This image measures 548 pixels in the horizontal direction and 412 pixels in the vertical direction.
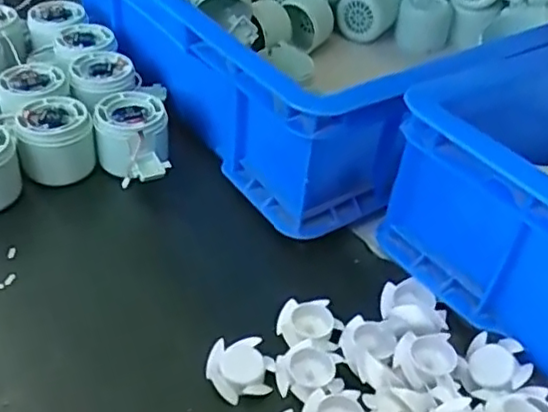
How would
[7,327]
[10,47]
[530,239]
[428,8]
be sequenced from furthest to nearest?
[428,8] > [10,47] > [7,327] > [530,239]

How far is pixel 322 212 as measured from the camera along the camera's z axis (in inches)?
18.40

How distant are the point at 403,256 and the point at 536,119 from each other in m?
0.161

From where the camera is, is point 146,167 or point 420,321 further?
point 146,167

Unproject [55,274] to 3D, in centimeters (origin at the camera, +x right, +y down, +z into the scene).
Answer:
(-15.2, 4.8, 43.6)

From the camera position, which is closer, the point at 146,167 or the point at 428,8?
the point at 146,167

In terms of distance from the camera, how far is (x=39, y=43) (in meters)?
0.593

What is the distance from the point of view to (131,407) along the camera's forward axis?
36.8cm

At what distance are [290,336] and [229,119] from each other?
176 millimetres

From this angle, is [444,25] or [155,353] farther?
[444,25]

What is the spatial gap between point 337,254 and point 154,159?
164 mm

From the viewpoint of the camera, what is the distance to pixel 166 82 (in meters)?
0.573

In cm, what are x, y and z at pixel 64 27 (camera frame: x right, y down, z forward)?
(-20.1, -17.1, 60.0)

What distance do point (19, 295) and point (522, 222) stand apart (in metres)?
0.319

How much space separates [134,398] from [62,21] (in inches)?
15.57

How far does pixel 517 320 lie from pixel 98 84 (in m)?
0.379

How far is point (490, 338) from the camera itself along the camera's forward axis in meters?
0.392

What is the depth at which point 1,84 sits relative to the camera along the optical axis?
519 mm

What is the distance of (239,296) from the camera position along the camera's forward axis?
0.438 m

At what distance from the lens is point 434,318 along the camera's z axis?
0.392 meters

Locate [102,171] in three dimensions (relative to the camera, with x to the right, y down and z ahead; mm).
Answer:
(-142, -28, 519)

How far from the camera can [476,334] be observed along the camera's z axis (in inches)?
15.57

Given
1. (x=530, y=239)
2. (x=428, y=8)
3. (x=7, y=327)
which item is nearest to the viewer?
(x=530, y=239)
